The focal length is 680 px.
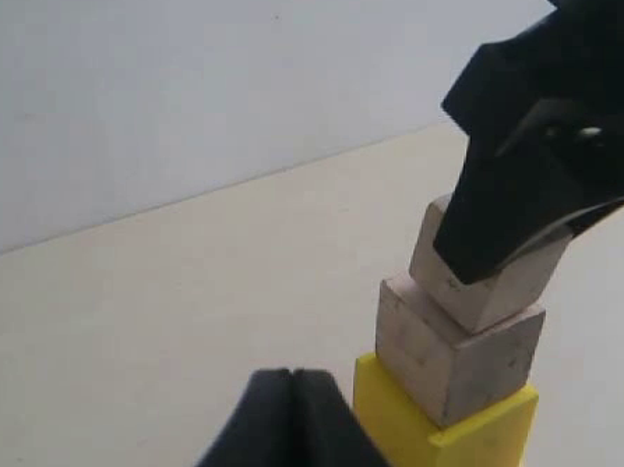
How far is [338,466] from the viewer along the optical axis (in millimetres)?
84

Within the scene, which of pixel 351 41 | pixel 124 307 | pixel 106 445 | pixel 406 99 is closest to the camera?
pixel 106 445

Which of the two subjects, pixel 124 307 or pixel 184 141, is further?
pixel 184 141

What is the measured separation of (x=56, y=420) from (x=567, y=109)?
0.41m

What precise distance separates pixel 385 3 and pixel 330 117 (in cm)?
12.9

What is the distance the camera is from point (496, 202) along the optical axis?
0.24 meters

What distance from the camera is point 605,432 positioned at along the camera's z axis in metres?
0.48

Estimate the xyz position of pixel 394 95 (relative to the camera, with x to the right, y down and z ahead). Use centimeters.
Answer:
(9.3, -15.7, 78.4)

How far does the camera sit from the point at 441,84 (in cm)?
81.5

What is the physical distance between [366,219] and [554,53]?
1.541ft

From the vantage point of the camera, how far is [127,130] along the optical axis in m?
0.64

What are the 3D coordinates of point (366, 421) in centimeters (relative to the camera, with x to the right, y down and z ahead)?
(2.7, 9.5, 34.8)

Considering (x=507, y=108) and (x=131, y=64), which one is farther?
(x=131, y=64)

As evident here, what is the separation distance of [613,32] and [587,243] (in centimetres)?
48.1

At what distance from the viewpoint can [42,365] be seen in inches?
20.48

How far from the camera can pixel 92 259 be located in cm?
62.6

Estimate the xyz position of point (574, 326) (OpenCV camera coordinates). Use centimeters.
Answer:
(20.9, 7.5, 55.8)

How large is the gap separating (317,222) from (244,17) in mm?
204

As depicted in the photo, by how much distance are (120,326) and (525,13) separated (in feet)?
1.94

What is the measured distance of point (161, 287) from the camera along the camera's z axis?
1.950ft

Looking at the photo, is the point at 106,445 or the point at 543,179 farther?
the point at 106,445

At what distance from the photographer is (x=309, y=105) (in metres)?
0.73

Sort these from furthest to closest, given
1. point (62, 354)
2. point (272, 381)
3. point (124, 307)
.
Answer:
point (124, 307), point (62, 354), point (272, 381)
